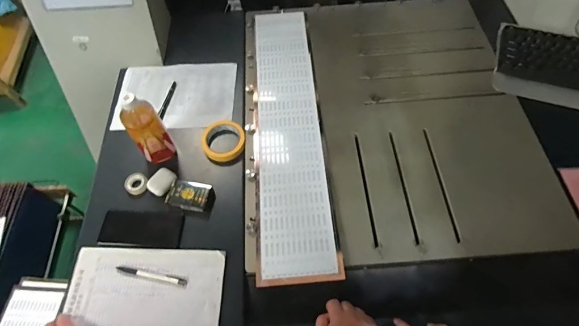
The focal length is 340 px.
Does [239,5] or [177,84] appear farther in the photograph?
[239,5]

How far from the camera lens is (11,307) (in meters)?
0.910

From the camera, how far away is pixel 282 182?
723 millimetres

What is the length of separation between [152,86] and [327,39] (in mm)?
506

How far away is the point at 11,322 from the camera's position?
35.41 inches

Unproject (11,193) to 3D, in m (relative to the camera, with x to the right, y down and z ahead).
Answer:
(-1.077, 0.117, 1.325)

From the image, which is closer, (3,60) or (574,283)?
(574,283)

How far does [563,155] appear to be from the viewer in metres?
0.754

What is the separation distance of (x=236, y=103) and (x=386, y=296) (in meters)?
0.545

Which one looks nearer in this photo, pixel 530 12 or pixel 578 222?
pixel 578 222

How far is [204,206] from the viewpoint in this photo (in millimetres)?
701

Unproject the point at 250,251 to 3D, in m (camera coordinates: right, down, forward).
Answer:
(-0.076, 0.170, 0.657)

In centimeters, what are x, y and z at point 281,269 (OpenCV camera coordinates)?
(-1.4, 19.6, 63.2)

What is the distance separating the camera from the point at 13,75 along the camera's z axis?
1.924 meters

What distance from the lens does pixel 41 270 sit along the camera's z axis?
1.345 metres

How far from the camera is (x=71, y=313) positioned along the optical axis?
0.619 metres

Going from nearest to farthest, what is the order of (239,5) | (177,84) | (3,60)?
1. (177,84)
2. (239,5)
3. (3,60)

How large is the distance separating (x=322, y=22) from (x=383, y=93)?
0.316m

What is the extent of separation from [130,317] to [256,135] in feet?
1.429

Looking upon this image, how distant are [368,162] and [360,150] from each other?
0.035 m

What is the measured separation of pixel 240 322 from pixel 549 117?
801 millimetres

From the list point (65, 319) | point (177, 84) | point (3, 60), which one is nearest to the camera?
point (65, 319)

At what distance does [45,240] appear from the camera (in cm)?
138.1
